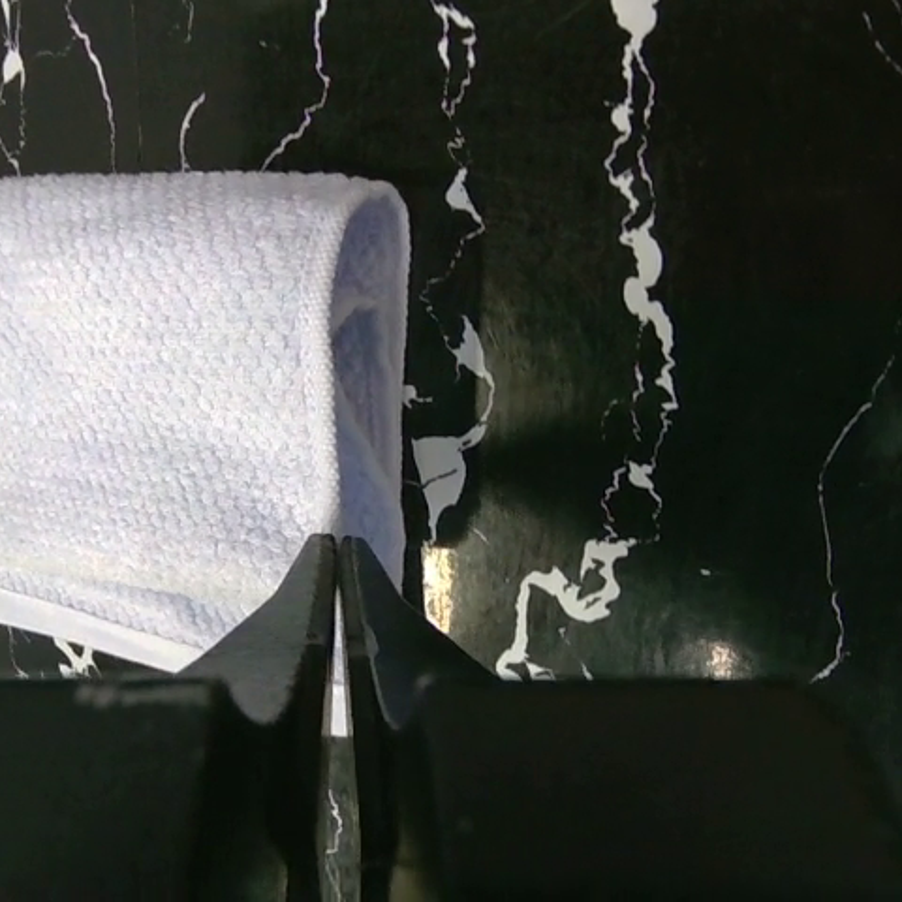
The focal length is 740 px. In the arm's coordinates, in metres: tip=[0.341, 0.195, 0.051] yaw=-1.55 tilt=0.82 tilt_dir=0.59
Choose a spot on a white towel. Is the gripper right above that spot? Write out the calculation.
White towel: at (109, 386)
Where the gripper would land: (397, 520)
Gap right in the picture ≈ -0.074 m
Gap up in the picture ≈ 0.030 m
Picture right, in the arm's axes = (cos(yaw), sin(yaw)) = (cos(-1.55), sin(-1.55)) = (0.021, -1.000)
Picture up, in the arm's axes = (-sin(yaw), cos(yaw)) = (1.000, 0.021)
Move = gap right × picture right + gap up × picture up = -0.074 × (0.021, -1.000) + 0.030 × (1.000, 0.021) = (0.028, 0.075) m
Target = tip + move = (0.341, 0.195) + (0.028, 0.075) = (0.369, 0.270) m
Distance to move = √(0.028² + 0.075²) = 0.080 m
Lined up (within 0.02 m)? 0.080 ≥ 0.02, so no
